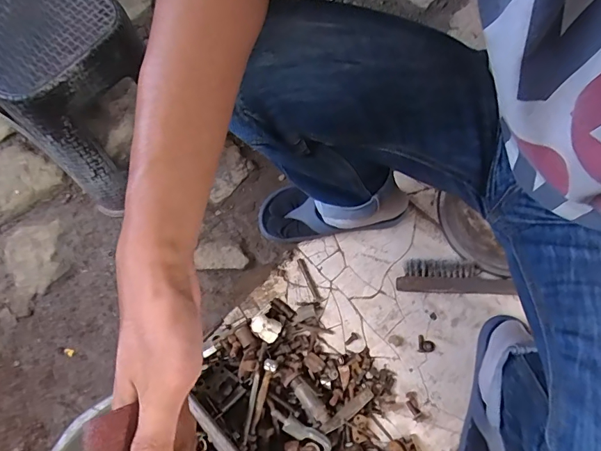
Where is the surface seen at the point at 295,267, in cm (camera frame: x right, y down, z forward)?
(-0.8, 7.4, 72.1)

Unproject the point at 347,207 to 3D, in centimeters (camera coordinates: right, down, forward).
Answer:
(6.4, -2.5, 56.1)

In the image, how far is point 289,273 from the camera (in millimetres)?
719

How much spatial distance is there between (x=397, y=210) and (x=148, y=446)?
1.817ft

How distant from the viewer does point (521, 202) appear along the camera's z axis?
0.449 m

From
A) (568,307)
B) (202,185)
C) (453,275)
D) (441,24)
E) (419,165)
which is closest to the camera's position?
(202,185)

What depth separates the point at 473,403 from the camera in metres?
0.608

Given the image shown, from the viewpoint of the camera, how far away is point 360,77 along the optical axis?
1.105 feet

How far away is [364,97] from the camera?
0.350 metres

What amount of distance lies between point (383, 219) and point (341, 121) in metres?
0.359

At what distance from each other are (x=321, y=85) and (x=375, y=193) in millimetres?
255

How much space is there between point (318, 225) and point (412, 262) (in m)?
0.168

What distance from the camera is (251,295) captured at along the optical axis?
0.715 metres

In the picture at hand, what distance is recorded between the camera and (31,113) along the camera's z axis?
0.501 meters

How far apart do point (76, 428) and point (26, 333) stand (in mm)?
257

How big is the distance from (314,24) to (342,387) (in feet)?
1.735

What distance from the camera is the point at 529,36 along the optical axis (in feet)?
0.807

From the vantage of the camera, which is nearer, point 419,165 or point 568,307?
point 568,307

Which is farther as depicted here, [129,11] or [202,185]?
[129,11]

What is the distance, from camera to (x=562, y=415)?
292 millimetres

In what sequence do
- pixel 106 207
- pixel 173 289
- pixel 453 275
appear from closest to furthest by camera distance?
1. pixel 173 289
2. pixel 453 275
3. pixel 106 207

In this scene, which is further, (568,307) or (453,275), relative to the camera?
(453,275)

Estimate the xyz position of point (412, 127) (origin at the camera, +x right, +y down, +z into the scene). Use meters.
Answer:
(0.108, -0.095, 0.396)
